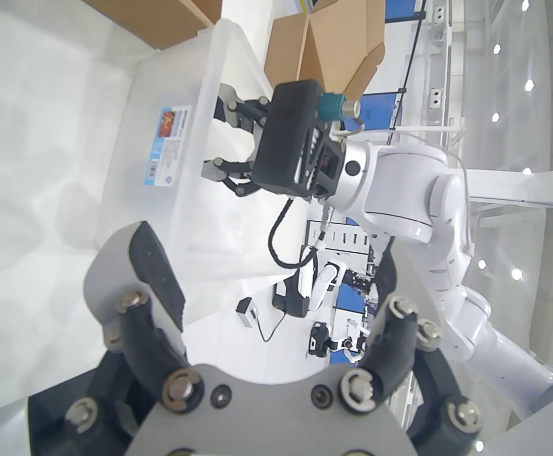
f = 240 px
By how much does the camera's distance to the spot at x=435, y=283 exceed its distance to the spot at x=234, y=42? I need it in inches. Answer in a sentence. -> Taking the spot at x=234, y=42 as the reference, the spot at x=435, y=283 is farther away by 4.2in.
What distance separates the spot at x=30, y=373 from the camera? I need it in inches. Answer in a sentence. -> The camera is separated from the spot at x=30, y=373 by 6.2in.
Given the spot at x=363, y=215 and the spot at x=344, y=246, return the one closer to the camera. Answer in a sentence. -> For the spot at x=363, y=215 versus the spot at x=344, y=246, closer to the camera is the spot at x=363, y=215.
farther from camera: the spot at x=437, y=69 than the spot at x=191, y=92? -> Yes.
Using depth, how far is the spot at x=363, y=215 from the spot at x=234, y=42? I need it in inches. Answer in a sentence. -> As the crow flies, the spot at x=363, y=215 to the spot at x=234, y=42 is 7.8in.
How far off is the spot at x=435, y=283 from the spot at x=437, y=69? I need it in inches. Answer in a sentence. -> The Euclidean distance from the spot at x=437, y=69 to the spot at x=435, y=283 measures 219.7in.
